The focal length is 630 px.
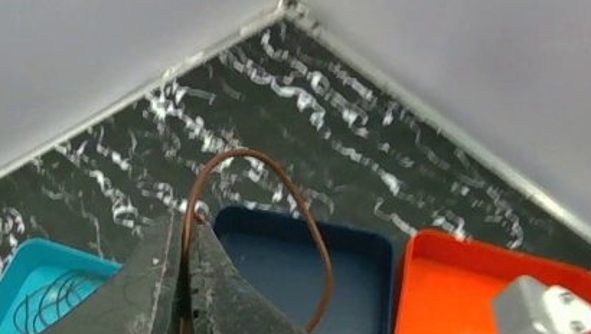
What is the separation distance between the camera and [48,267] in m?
0.632

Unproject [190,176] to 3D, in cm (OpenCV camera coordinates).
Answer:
(-12.6, 1.1, 73.6)

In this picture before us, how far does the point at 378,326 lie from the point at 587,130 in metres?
0.319

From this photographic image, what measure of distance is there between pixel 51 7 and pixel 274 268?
371mm

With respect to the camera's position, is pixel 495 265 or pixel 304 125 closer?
pixel 495 265

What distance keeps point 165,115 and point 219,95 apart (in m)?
0.079

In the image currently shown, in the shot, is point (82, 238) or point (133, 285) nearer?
point (133, 285)

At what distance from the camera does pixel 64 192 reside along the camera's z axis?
700 millimetres

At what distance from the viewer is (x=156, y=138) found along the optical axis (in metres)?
0.762

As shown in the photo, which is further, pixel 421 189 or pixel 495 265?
pixel 421 189

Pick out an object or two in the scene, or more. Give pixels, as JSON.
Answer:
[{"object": "dark cable", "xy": [238, 153]}]

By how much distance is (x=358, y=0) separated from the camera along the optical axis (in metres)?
0.882

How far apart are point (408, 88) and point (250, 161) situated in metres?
0.258

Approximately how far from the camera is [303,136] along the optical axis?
0.794 meters

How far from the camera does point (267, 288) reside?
66.0 cm

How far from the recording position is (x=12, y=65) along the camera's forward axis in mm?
646

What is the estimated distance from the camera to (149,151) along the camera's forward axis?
750 millimetres

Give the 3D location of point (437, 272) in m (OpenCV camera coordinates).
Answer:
(0.147, 0.112, 0.698)
